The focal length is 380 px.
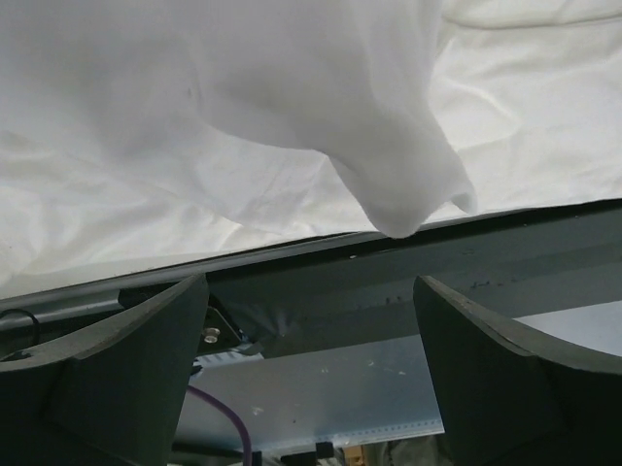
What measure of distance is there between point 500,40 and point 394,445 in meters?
0.733

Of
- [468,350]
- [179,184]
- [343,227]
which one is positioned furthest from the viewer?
[343,227]

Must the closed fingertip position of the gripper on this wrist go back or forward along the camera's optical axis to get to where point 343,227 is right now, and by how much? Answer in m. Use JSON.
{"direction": "forward", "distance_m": 0.059}

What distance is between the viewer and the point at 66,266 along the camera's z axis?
0.672ft

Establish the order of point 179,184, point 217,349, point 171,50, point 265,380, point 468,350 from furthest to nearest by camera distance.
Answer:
point 265,380 → point 217,349 → point 179,184 → point 171,50 → point 468,350

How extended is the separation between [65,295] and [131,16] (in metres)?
0.206

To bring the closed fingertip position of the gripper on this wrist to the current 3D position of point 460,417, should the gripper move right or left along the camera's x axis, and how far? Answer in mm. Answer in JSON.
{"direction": "right", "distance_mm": 37}

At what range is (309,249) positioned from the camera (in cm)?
23.4

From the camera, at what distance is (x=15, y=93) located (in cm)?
13.4

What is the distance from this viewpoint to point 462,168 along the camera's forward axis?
110 mm

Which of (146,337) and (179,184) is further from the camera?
(179,184)

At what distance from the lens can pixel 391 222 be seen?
0.116 m

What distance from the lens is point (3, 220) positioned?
0.570 feet

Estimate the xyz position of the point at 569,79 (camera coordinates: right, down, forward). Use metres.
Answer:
(0.103, -0.064, 0.151)

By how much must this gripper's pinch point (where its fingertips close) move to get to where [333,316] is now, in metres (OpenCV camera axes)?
(0.017, 0.042, 0.141)

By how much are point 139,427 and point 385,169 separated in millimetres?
87

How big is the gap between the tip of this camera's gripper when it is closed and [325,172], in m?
0.057

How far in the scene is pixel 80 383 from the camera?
61 mm

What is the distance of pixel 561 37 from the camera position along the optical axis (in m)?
0.138

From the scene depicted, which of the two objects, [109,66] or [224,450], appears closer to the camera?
[109,66]

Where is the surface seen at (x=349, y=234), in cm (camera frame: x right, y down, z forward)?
(2.1, -0.3, 22.5)

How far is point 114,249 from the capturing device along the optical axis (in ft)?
0.659

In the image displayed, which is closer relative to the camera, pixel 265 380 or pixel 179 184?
pixel 179 184

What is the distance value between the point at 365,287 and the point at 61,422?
21.9cm

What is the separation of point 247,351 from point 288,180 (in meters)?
0.183

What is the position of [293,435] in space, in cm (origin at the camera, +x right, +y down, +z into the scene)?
(-2.8, 27.7, 53.4)
